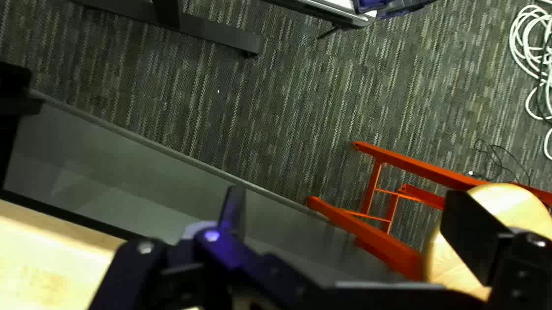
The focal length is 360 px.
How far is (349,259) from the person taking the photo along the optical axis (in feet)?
4.676

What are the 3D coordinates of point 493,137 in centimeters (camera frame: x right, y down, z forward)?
(96.9, -7.7, 160.2)

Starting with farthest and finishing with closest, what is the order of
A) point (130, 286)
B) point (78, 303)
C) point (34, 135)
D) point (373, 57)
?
1. point (373, 57)
2. point (34, 135)
3. point (78, 303)
4. point (130, 286)

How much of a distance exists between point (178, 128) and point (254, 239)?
0.487m

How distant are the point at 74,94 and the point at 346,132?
974mm

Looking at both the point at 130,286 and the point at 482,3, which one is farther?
the point at 482,3

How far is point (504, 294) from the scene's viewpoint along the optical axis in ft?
0.268

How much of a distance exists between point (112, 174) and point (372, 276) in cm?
105.8

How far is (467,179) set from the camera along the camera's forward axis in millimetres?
881

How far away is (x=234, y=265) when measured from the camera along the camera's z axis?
0.305 ft

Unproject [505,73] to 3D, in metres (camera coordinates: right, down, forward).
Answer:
(1.008, -0.357, 1.581)

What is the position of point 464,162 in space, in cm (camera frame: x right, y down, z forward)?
(82.9, 3.3, 158.1)

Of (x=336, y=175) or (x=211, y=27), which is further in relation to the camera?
(x=336, y=175)

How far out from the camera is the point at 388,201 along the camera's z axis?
4.790ft

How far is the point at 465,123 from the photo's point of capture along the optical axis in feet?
5.124

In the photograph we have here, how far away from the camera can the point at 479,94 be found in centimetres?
156.3

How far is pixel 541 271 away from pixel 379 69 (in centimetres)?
143.8

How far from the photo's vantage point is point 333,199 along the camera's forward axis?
144.7 centimetres

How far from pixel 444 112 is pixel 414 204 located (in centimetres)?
41.4

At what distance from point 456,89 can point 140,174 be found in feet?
4.312

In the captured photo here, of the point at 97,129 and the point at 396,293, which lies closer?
the point at 396,293

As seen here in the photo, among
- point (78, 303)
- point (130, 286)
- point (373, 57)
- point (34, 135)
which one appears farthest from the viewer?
point (373, 57)

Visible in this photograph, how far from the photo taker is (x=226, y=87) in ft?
4.270
